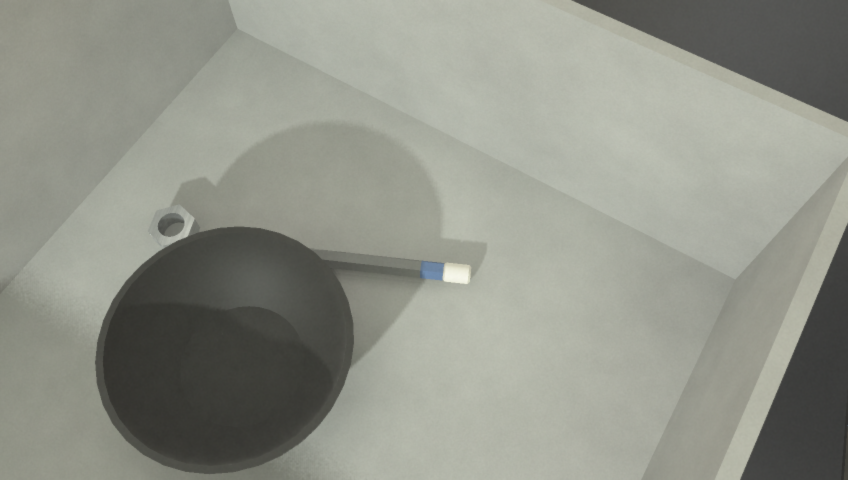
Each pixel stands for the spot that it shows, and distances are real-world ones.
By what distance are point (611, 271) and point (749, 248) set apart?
0.061m

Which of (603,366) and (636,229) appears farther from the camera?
(636,229)

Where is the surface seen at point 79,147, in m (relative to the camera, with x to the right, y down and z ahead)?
(-0.159, -0.043, 0.363)

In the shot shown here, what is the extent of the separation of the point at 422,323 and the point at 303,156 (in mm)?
107

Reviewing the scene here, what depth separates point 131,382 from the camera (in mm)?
324

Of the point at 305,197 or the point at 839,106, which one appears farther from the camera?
the point at 839,106

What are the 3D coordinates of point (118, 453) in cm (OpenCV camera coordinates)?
(-12.9, 9.0, 33.2)

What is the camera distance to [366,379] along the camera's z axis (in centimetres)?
34.5

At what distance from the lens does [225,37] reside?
424mm

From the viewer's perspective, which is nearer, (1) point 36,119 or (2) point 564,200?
(1) point 36,119

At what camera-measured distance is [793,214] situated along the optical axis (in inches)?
12.02

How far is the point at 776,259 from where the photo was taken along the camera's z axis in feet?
0.961

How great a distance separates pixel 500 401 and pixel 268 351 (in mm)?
104

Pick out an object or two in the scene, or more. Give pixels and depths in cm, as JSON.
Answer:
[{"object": "nut", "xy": [169, 219], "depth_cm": 37.4}]

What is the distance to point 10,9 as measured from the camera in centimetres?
29.3

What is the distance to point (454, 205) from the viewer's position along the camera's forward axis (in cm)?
38.2

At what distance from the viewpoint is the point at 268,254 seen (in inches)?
13.56

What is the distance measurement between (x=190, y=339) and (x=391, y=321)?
9.0cm
